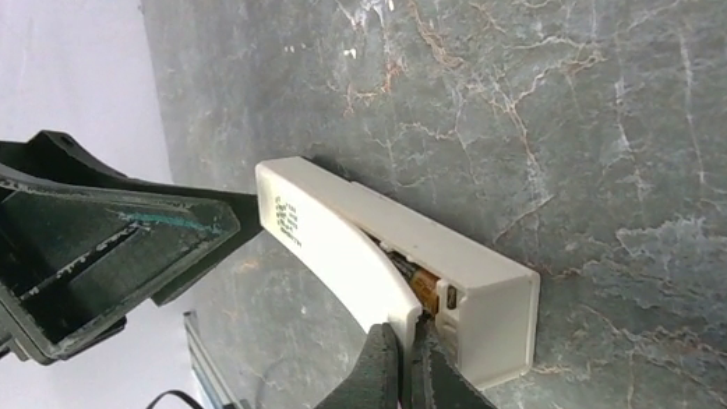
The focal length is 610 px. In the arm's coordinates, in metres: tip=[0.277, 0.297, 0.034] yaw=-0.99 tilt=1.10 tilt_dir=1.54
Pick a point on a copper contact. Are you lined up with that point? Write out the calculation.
Copper contact: pixel (427, 291)
Spot straight below the gripper: (502, 309)
Gap right in the picture ≈ -0.001 m
Gap up in the picture ≈ 0.010 m
Picture right, in the arm's axes = (cos(yaw), sin(yaw)) = (cos(-0.99), sin(-0.99)) = (0.549, -0.836)
Picture up, in the arm's axes = (-sin(yaw), cos(yaw)) = (0.836, 0.549)
Move = gap right × picture right + gap up × picture up = -0.001 × (0.549, -0.836) + 0.010 × (0.836, 0.549) = (0.008, 0.006) m
New position = tip + move = (0.277, 0.297) + (0.008, 0.006) = (0.285, 0.303) m
Distance to move = √(0.008² + 0.006²) = 0.010 m
Lined up (within 0.02 m)? 0.010 < 0.02, so yes
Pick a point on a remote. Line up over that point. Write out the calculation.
Remote: pixel (385, 244)
Spot straight below the gripper: (502, 309)
Gap right in the picture ≈ -0.023 m
Gap up in the picture ≈ 0.015 m
Picture right, in the arm's axes = (cos(yaw), sin(yaw)) = (cos(-0.99), sin(-0.99)) = (0.549, -0.836)
Picture up, in the arm's axes = (-sin(yaw), cos(yaw)) = (0.836, 0.549)
Move = gap right × picture right + gap up × picture up = -0.023 × (0.549, -0.836) + 0.015 × (0.836, 0.549) = (0.000, 0.027) m
New position = tip + move = (0.277, 0.297) + (0.000, 0.027) = (0.277, 0.324) m
Distance to move = √(0.000² + 0.027²) = 0.027 m
Lined up to begin with (within 0.02 m)? 0.027 ≥ 0.02, so no
